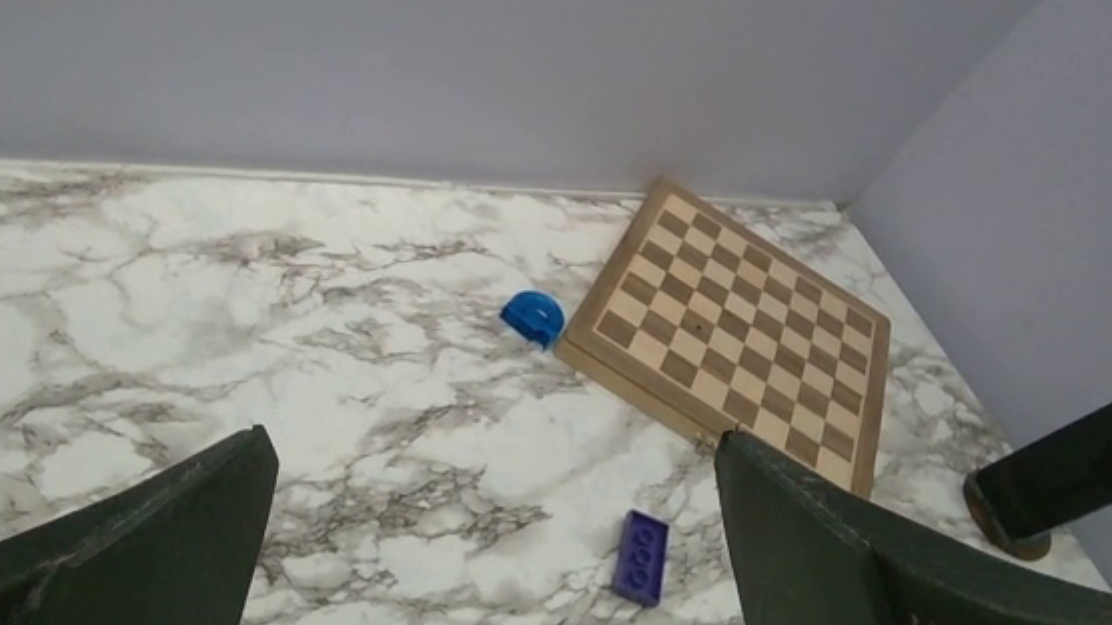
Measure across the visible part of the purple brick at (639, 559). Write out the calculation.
Physical size ≈ 6.4 cm
Edges: (635, 602), (645, 515)
Size in the image = √((645 − 635)² + (602 − 515)²) = 88 px
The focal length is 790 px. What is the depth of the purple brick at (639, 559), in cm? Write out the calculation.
Depth = focal length × physical size ÷ size in the image = 790 × 6.4 ÷ 88 = 57.5 cm
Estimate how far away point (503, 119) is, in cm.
70.0
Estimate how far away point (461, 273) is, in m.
0.666
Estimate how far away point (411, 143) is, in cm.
68.7
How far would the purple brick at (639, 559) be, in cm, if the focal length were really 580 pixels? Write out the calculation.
Depth = focal length × physical size ÷ size in the image = 580 × 6.4 ÷ 88 = 42.2 cm
